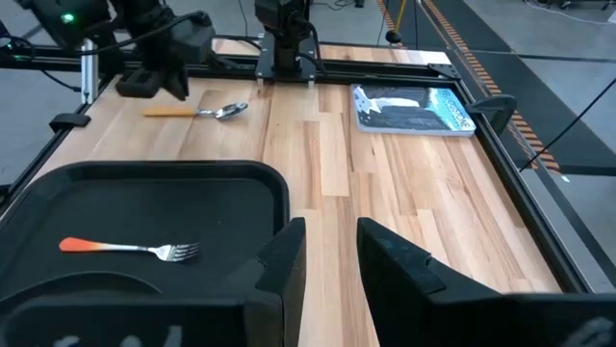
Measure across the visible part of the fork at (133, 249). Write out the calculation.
Real size ≈ 16.3 cm
Edges: (60, 246), (196, 253)
Size in pixels = √((196 − 60)² + (253 − 246)²) = 136 px
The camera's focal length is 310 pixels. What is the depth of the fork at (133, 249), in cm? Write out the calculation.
Distance = focal length × real size / size in pixels = 310 × 16.3 / 136 = 37.2 cm
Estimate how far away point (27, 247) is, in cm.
37.3
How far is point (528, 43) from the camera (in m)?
2.991
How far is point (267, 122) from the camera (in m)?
0.568
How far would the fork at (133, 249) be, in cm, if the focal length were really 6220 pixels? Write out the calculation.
Distance = focal length × real size / size in pixels = 6220 × 16.3 / 136 = 745.5 cm
